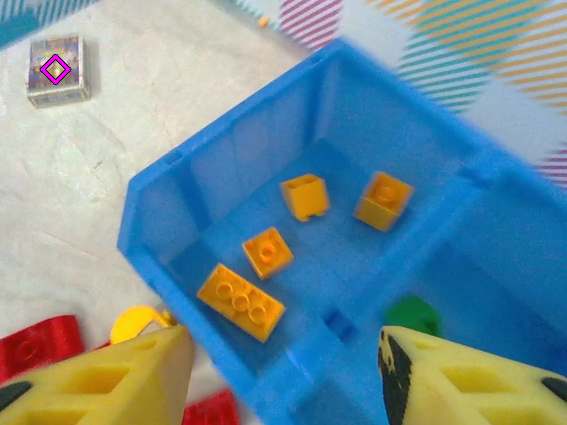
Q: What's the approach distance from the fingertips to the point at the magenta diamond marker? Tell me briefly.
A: 34.8 cm forward.
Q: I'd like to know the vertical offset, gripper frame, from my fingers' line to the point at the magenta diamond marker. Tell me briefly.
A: A correction of 4.7 cm up.
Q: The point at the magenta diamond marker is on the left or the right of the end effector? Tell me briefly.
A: From what I can see, left.
